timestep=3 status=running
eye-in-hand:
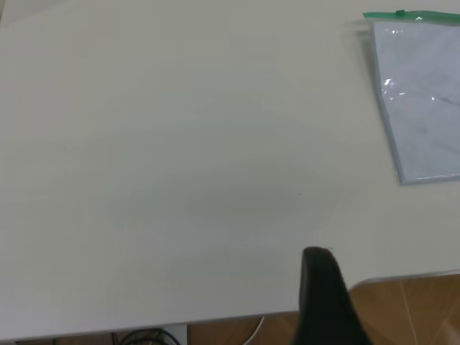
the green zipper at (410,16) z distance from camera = 0.598 m.
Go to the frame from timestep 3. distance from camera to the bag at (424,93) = 0.549 m.
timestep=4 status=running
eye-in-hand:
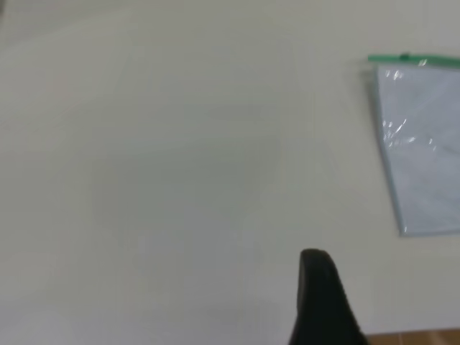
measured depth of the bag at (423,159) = 0.535 m.
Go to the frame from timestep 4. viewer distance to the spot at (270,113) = 0.566 m.
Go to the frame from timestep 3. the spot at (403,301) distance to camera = 1.278 m.
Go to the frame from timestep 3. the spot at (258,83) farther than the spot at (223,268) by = 0.099 m.
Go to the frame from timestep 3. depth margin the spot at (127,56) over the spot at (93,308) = 0.136 m.
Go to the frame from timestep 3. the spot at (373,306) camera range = 1.267 m.
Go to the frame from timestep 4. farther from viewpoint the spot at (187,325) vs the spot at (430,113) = The spot at (430,113).
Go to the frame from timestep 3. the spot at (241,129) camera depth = 0.541 m.
